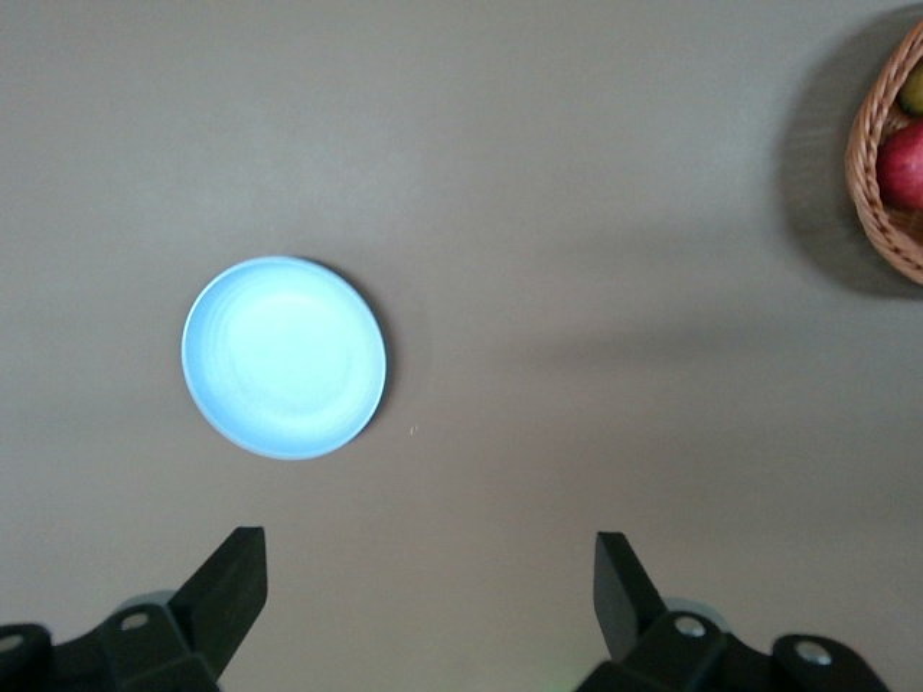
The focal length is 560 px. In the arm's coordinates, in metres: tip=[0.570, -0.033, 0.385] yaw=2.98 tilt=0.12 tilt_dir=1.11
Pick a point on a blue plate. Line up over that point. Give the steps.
Blue plate: at (286, 356)
Going straight down, the gripper lands at: (469, 336)
Offset right in the picture ≈ -0.182 m
Offset up in the picture ≈ -0.019 m
Picture right, in the arm's axes = (cos(yaw), sin(yaw)) = (cos(2.98), sin(2.98)) = (-0.987, 0.161)
Picture up, in the arm's axes = (-sin(yaw), cos(yaw)) = (-0.161, -0.987)
Move = offset right · picture right + offset up · picture up = -0.182 · (-0.987, 0.161) + (-0.019) · (-0.161, -0.987) = (0.183, -0.011) m
Target = tip + move = (0.570, -0.033) + (0.183, -0.011) = (0.753, -0.044) m
Length of the move = √(0.183² + (-0.011)²) = 0.183 m
Lined up before the move (within 0.02 m)? 0.183 ≥ 0.02, so no
